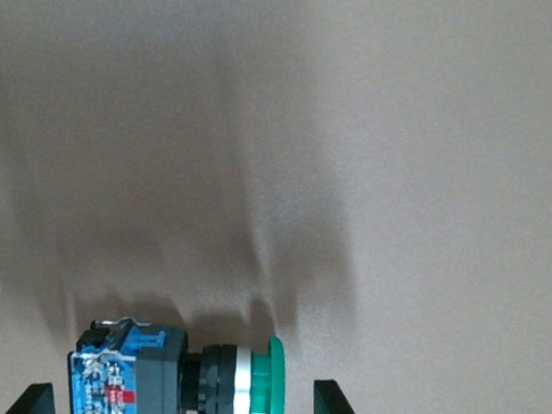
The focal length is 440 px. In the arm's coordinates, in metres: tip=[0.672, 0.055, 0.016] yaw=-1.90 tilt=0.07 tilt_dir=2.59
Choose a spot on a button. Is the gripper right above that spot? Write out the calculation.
Button: at (151, 394)
Going straight down, the gripper lands at: (184, 389)
Error right in the image ≈ -0.011 m
Error up in the image ≈ 0.004 m
Image right, in the arm's axes = (cos(yaw), sin(yaw)) = (cos(-1.90), sin(-1.90)) = (-0.323, -0.946)
Image up, in the arm's axes = (-sin(yaw), cos(yaw)) = (0.946, -0.323)
Move = error right * image right + error up * image up = -0.011 * (-0.323, -0.946) + 0.004 * (0.946, -0.323) = (0.007, 0.009) m
Goal = tip + move = (0.672, 0.055) + (0.007, 0.009) = (0.679, 0.064) m
Distance to move = sqrt(0.007^2 + 0.009^2) = 0.011 m
Lined up (within 0.02 m)? 0.011 < 0.02, so yes
